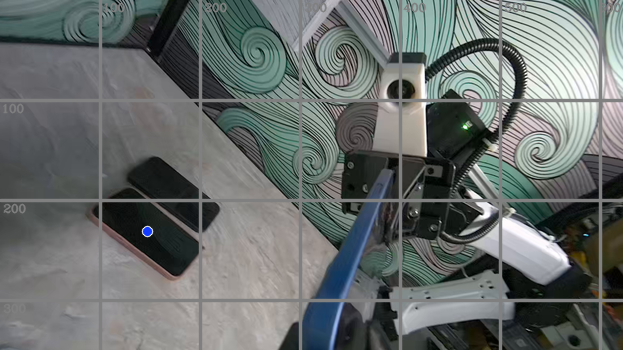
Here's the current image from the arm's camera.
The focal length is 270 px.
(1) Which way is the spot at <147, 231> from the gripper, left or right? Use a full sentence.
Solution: Compared with the jaws, the spot at <147, 231> is off to the left.
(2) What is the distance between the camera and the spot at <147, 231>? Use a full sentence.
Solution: The camera is separated from the spot at <147, 231> by 15.7 inches.
